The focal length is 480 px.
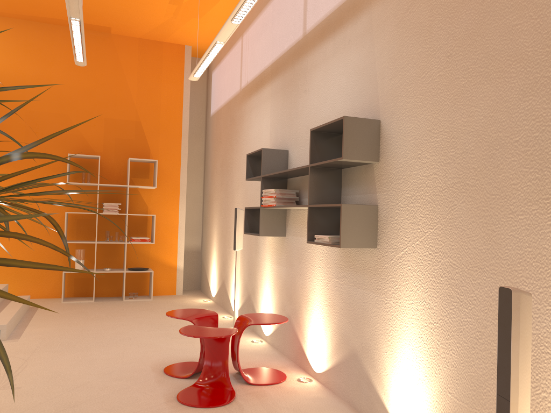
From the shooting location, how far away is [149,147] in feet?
23.5

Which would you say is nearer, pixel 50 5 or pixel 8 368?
pixel 8 368

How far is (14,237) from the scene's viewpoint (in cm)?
109

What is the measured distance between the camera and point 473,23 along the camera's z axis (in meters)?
2.22

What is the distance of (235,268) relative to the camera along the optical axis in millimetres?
5019

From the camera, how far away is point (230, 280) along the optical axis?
607 centimetres

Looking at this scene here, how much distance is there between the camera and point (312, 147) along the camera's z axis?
3.30 metres

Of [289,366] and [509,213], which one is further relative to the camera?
[289,366]

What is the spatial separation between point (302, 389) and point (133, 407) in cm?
117

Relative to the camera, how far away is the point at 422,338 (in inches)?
97.8

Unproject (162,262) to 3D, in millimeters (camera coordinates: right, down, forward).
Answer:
(-1711, 849, 7208)

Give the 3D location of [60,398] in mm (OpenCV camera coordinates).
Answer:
(-1401, 1253, 3109)

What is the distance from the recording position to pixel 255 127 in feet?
17.5

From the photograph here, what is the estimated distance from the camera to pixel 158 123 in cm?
721

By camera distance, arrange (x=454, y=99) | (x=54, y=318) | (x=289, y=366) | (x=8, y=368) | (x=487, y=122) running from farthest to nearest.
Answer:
(x=54, y=318), (x=289, y=366), (x=454, y=99), (x=487, y=122), (x=8, y=368)

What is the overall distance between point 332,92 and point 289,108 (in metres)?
0.85

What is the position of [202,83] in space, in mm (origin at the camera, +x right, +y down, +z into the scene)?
(-1225, -2051, 7961)

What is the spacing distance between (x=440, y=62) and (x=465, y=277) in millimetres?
1089

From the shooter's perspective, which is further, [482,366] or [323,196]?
[323,196]

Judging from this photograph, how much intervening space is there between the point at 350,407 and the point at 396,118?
6.13ft

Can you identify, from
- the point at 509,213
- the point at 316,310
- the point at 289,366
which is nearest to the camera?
the point at 509,213

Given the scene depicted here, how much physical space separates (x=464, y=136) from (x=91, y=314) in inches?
192

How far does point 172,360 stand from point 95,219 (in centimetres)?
354
